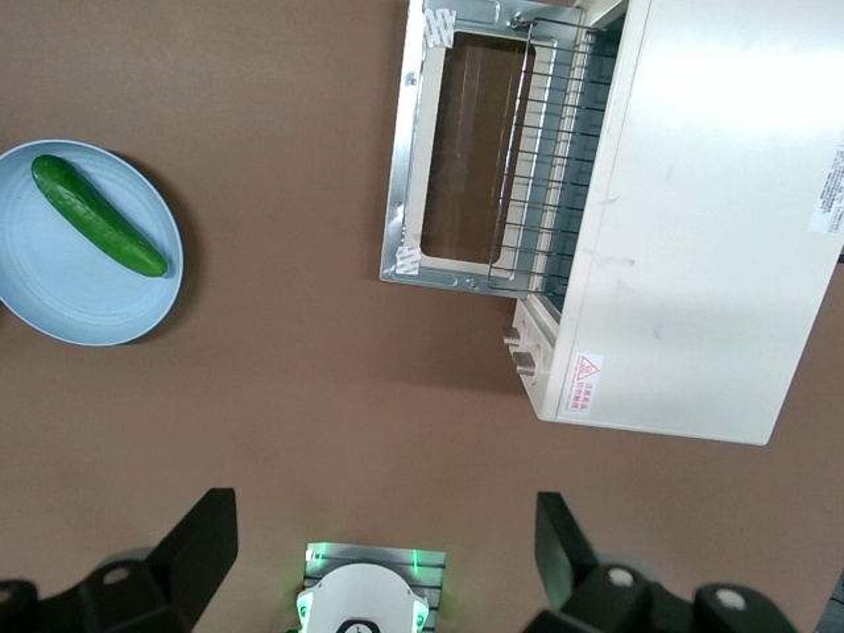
- TCP lateral offset to the oven at (623, 168): right 5.8 inches
- the oven at (623, 168) forward distance from tips along the tool axis: 8.8 inches
- the oven at (623, 168) offset above or below gripper aim (wrist camera): up 5.2 inches
